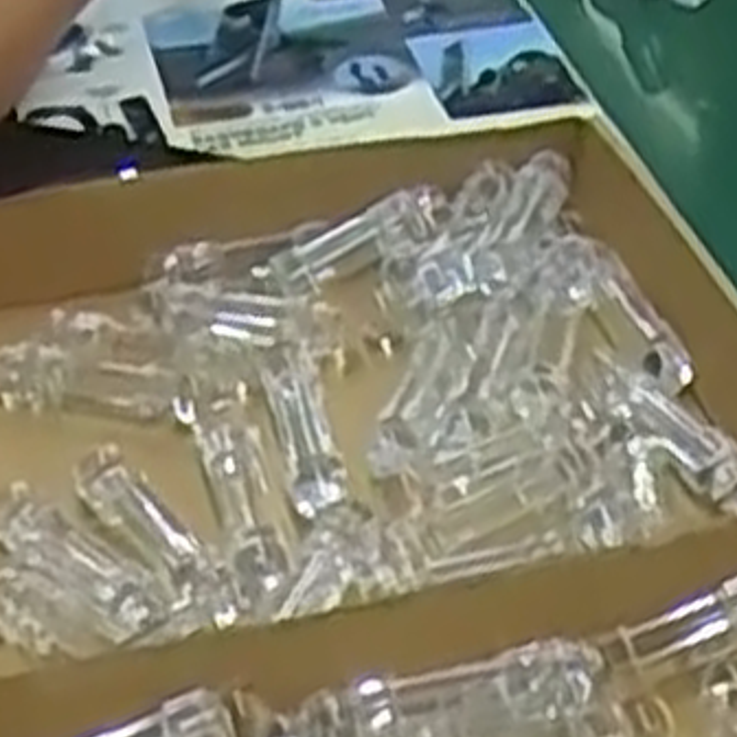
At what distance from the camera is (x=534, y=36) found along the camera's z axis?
935 mm

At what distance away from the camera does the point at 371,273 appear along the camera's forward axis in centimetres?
72.2

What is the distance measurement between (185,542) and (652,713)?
171 mm

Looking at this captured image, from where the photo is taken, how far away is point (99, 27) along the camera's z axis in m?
0.935

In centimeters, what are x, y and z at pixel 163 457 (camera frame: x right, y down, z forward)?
(-8.1, 3.4, 67.0)

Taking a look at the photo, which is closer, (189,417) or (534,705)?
(534,705)

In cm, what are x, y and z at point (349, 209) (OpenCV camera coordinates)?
(-0.8, -7.2, 75.1)

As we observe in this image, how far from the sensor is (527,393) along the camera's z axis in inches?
26.03

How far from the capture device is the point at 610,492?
2.007 feet

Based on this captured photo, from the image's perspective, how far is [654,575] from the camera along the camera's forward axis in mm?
546

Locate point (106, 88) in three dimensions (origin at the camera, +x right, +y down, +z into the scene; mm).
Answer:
(-141, -151, 898)

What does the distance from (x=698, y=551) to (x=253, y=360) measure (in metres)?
0.210

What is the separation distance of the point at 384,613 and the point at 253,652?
4.2 cm

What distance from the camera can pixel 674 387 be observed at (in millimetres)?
668

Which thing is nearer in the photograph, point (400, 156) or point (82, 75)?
point (400, 156)

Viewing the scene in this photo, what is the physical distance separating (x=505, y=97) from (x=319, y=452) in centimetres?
33.2

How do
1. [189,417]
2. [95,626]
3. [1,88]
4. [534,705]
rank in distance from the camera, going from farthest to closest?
[1,88]
[189,417]
[95,626]
[534,705]

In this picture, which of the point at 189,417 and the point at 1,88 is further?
the point at 1,88

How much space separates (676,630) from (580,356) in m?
0.155

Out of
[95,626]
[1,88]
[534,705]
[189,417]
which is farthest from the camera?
[1,88]

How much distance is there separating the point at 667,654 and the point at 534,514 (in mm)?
85

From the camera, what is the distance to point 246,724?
0.509 meters

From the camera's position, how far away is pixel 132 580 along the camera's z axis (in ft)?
1.928
